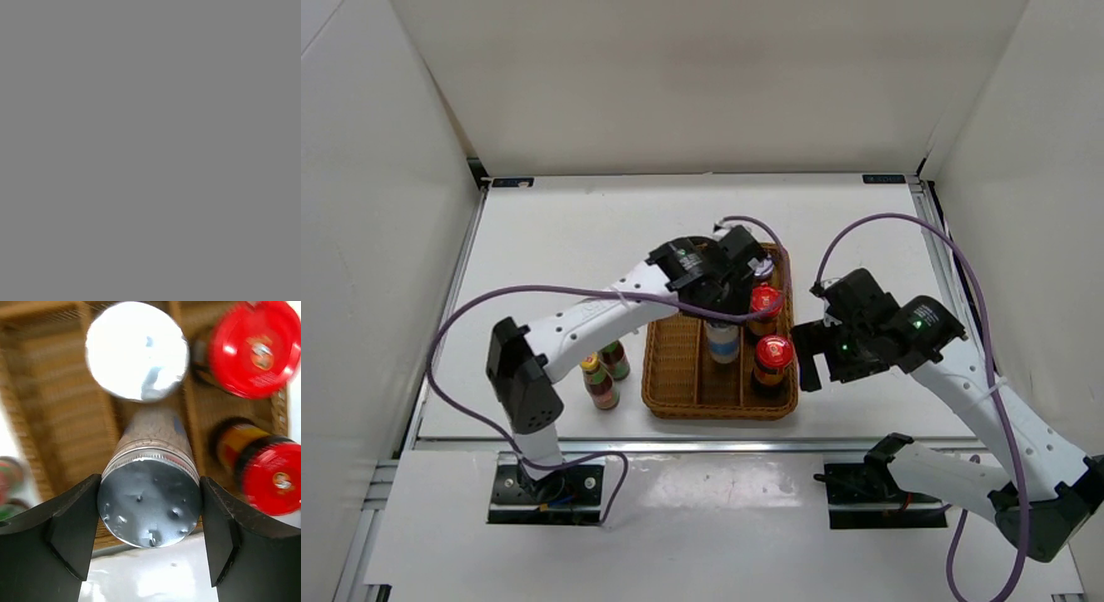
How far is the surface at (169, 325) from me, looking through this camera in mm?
145 millimeters
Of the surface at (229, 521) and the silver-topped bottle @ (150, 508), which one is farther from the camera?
the silver-topped bottle @ (150, 508)
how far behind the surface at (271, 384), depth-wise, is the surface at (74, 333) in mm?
108 millimeters
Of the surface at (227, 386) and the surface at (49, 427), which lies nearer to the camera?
the surface at (227, 386)
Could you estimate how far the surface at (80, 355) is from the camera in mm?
290 millimeters
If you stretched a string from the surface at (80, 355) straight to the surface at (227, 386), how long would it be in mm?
190 millimeters
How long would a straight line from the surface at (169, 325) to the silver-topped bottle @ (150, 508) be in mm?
106 millimeters
